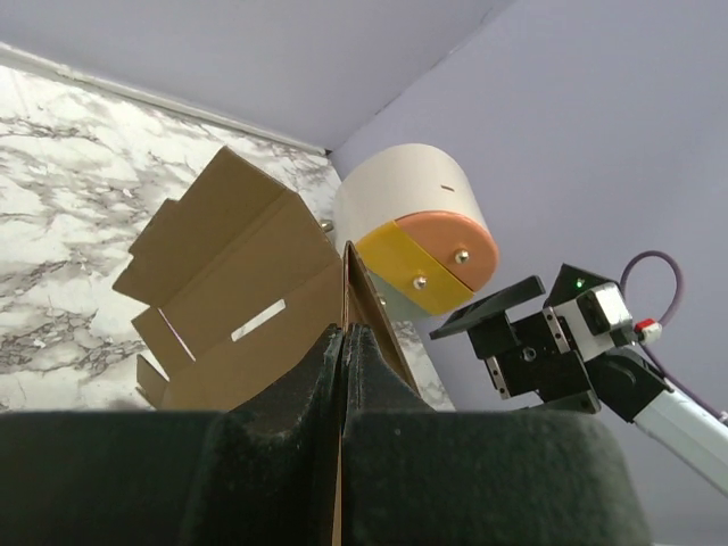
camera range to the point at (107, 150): 50 cm
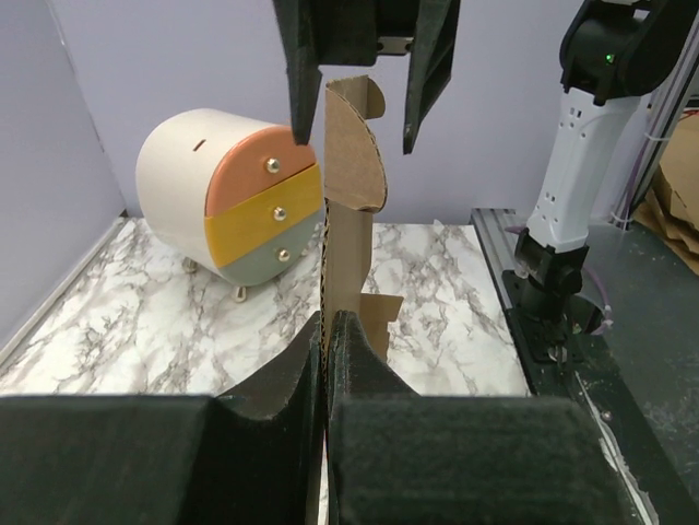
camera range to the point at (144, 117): 80 cm
